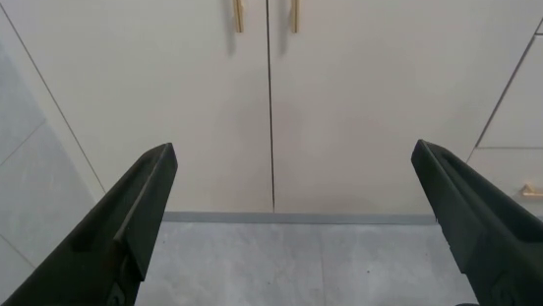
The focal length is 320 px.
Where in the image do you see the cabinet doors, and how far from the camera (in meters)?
(276, 93), 0.555 meters

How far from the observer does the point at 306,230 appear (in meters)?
0.842

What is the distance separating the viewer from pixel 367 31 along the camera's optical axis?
486mm

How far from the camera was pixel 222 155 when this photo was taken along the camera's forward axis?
647 millimetres

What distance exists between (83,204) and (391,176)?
66.6cm

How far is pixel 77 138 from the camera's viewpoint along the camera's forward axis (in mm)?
617

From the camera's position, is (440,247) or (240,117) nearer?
(240,117)

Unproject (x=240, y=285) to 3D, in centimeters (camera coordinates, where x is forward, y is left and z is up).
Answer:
(72.9, 7.3, -30.7)

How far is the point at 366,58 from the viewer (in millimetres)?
513

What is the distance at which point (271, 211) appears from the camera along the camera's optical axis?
2.482 feet

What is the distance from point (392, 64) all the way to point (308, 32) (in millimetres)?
147

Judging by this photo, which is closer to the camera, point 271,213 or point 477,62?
point 477,62

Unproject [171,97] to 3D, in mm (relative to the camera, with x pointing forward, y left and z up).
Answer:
(562, 174, 95)

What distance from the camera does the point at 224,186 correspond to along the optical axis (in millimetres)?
703

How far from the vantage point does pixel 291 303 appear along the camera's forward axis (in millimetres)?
697

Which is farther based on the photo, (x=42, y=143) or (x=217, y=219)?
(x=217, y=219)

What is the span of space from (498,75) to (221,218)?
26.55 inches

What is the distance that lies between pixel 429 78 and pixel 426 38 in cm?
7.0
